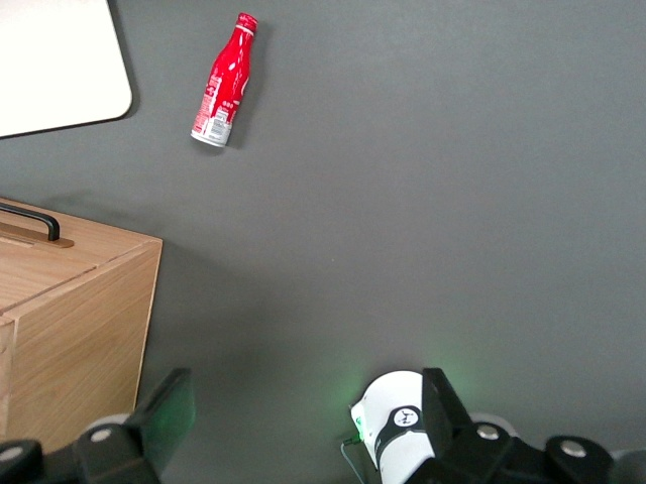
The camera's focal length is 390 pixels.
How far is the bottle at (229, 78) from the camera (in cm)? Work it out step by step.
Real span ≈ 5.1 cm
Edge pixels: (210, 72), (245, 84)
Apparent span = √((245 − 210)² + (84 − 72)²) = 37 px
Depth = focal length × real span ÷ apparent span = 390 × 5.1 ÷ 37 = 53.8 cm
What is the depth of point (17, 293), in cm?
36.7
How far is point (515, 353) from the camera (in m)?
0.701
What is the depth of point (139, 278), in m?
0.586
